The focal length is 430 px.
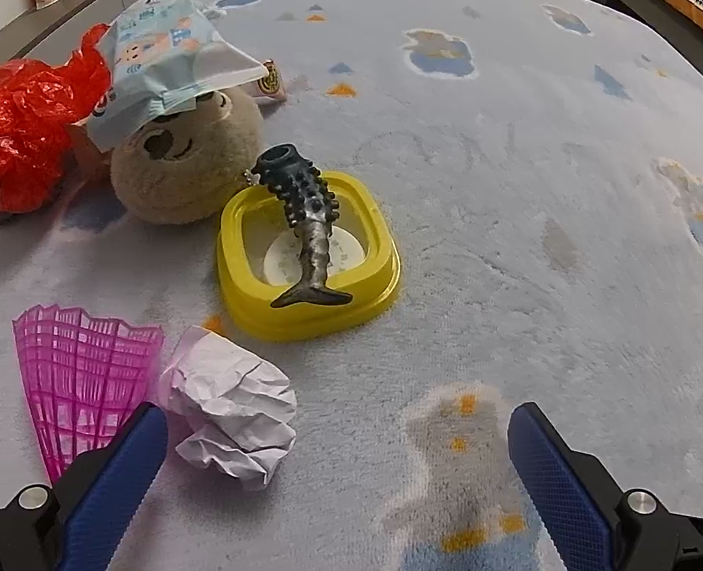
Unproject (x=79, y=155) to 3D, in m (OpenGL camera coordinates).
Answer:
(-0.140, 0.069, -0.182)

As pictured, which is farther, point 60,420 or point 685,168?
point 685,168

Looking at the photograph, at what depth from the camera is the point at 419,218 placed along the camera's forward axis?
0.186m

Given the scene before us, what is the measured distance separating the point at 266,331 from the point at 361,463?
0.056 m

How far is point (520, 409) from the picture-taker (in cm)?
11.0

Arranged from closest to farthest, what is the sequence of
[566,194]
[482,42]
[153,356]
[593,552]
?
[593,552], [153,356], [566,194], [482,42]

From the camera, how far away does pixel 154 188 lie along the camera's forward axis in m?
0.153

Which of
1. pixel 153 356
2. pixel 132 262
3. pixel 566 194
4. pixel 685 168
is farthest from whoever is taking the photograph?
pixel 685 168

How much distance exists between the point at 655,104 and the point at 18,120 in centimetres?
44.2

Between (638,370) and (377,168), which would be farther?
(377,168)

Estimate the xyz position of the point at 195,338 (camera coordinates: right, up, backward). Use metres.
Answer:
(-0.050, -0.017, -0.130)

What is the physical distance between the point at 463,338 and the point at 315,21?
302 millimetres

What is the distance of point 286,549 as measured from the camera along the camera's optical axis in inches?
4.40

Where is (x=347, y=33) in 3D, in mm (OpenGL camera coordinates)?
(-2, 201, -299)

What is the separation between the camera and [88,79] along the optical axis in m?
0.184

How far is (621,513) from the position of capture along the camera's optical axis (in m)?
0.062

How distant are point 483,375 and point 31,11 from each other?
1.265m

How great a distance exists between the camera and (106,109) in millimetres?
134

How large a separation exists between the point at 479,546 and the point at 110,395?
0.130m

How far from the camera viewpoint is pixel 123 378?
0.129 meters

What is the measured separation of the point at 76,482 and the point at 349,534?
0.266ft

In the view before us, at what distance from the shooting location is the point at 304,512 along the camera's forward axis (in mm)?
119

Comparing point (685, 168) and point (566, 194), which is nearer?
point (566, 194)
